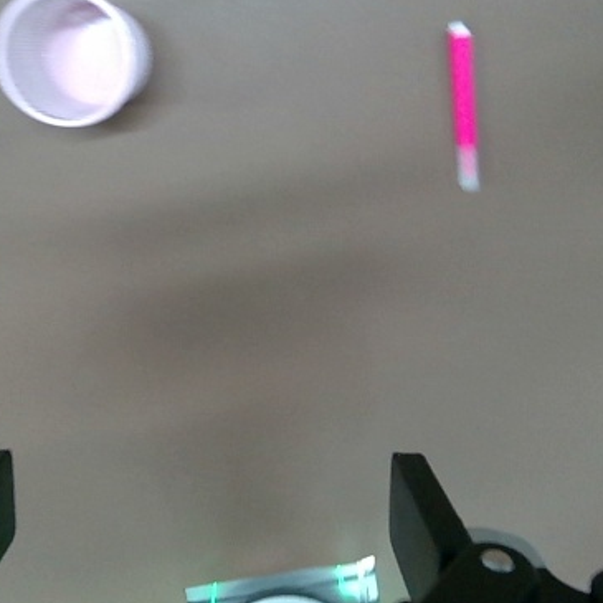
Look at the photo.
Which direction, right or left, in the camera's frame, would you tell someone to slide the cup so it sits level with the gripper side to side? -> right
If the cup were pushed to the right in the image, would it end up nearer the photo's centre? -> yes
